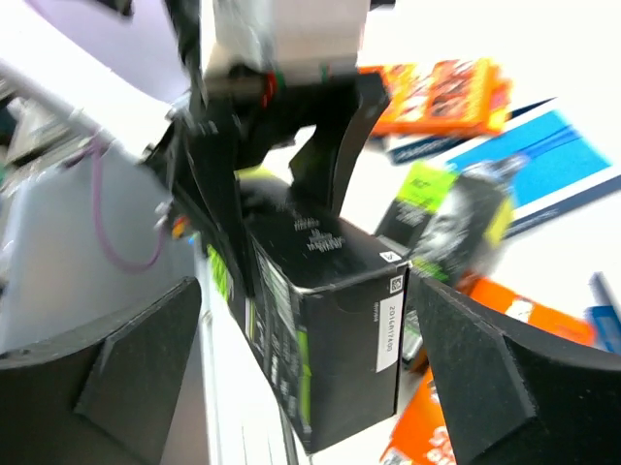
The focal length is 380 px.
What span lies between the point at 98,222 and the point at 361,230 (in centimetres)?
62.6

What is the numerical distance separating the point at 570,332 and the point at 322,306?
283 millimetres

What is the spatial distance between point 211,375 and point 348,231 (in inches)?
13.88

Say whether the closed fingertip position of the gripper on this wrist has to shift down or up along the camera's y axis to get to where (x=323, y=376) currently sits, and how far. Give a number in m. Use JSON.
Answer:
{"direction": "down", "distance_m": 0.045}

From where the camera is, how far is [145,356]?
4.01 inches

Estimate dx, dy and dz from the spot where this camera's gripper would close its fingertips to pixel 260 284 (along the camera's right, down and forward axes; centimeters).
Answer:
(-2.2, 0.9, 4.7)

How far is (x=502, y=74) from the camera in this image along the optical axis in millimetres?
447

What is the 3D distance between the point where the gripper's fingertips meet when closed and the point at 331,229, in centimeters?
4.5

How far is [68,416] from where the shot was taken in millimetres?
70

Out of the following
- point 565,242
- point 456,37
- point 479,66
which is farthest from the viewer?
point 456,37

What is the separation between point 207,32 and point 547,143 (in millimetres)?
380

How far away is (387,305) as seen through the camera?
16.3cm

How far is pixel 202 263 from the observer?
1.768 ft

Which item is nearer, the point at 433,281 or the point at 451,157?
the point at 433,281

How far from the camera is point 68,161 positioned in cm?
79.5

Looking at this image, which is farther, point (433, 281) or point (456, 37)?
point (456, 37)

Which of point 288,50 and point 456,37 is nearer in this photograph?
point 288,50

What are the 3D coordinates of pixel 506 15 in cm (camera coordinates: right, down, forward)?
(27.9, -30.3, 53.1)

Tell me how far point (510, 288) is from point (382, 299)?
0.907ft

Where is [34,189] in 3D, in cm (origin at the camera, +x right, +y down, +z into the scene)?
(-58.4, -8.9, 80.5)

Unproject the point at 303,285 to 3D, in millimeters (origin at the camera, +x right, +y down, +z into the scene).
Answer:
(-2, 21, 148)

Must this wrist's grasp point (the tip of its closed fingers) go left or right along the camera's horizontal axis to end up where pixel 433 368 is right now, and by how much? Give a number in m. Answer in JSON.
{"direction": "right", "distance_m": 0.045}

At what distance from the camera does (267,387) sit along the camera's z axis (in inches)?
16.85

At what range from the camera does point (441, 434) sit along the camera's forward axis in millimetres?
324

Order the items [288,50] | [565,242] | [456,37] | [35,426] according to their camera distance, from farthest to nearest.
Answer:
[456,37]
[565,242]
[288,50]
[35,426]

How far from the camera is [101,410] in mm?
81

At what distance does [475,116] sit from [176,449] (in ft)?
1.645
